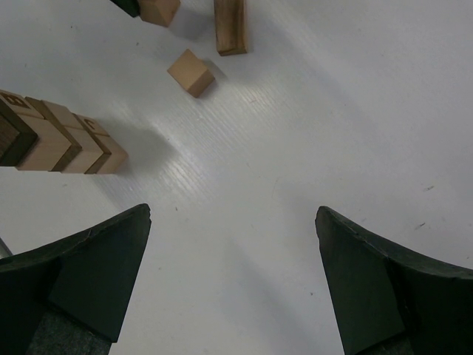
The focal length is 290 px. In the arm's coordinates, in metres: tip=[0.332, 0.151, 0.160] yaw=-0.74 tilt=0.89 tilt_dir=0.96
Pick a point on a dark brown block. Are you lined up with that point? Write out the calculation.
Dark brown block: at (18, 138)
Going straight down, the gripper lands at: (261, 194)
Gap right in the image ≈ -0.148 m
Gap up in the image ≈ 0.042 m
Image right, in the arm's axes = (cos(yaw), sin(yaw)) = (cos(-0.74), sin(-0.74)) = (0.738, -0.674)
Image up, in the arm's axes = (-sin(yaw), cos(yaw)) = (0.674, 0.738)
Move = gap right · image right + gap up · image up = -0.148 · (0.738, -0.674) + 0.042 · (0.674, 0.738) = (-0.081, 0.131) m
New position = tip + move = (0.332, 0.151) + (-0.081, 0.131) = (0.251, 0.282) m
Distance to move = √((-0.081)² + 0.131²) = 0.154 m
Lined up (within 0.02 m)? 0.154 ≥ 0.02, so no
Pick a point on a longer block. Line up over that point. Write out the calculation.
Longer block: at (225, 14)
Going straight down, the gripper lands at: (261, 194)
Gap right in the image ≈ -0.034 m
Gap up in the image ≈ 0.177 m
Image right, in the arm's axes = (cos(yaw), sin(yaw)) = (cos(-0.74), sin(-0.74)) = (0.738, -0.674)
Image up, in the arm's axes = (-sin(yaw), cos(yaw)) = (0.674, 0.738)
Move = gap right · image right + gap up · image up = -0.034 · (0.738, -0.674) + 0.177 · (0.674, 0.738) = (0.094, 0.154) m
New position = tip + move = (0.332, 0.151) + (0.094, 0.154) = (0.426, 0.305) m
Distance to move = √(0.094² + 0.154²) = 0.180 m
Already lined up (within 0.02 m)? 0.180 ≥ 0.02, so no
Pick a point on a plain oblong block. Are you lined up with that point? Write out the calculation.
Plain oblong block: at (188, 70)
Going straight down, the gripper lands at: (261, 194)
Gap right in the image ≈ -0.068 m
Gap up in the image ≈ 0.118 m
Image right, in the arm's axes = (cos(yaw), sin(yaw)) = (cos(-0.74), sin(-0.74)) = (0.738, -0.674)
Image up, in the arm's axes = (-sin(yaw), cos(yaw)) = (0.674, 0.738)
Move = gap right · image right + gap up · image up = -0.068 · (0.738, -0.674) + 0.118 · (0.674, 0.738) = (0.029, 0.133) m
New position = tip + move = (0.332, 0.151) + (0.029, 0.133) = (0.361, 0.284) m
Distance to move = √(0.029² + 0.133²) = 0.136 m
Lined up (within 0.02 m)? 0.136 ≥ 0.02, so no
